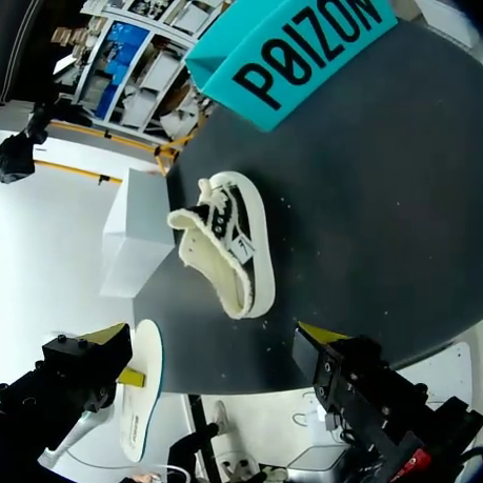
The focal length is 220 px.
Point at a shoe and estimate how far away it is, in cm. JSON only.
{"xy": [228, 237], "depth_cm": 30.7}
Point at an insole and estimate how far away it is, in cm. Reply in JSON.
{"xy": [139, 395], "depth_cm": 25.8}
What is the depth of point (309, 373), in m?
0.081
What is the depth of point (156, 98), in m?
1.845
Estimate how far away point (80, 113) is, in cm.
156.4
